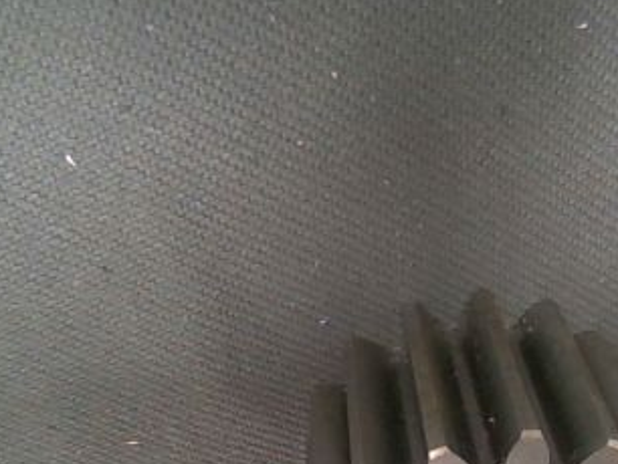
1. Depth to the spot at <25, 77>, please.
The spot at <25, 77> sits about 7.8 cm away.
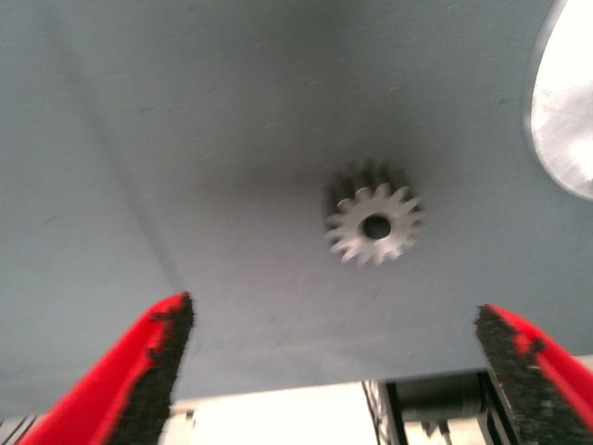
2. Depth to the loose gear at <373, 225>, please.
The loose gear at <373, 225> sits about 15.4 cm away.
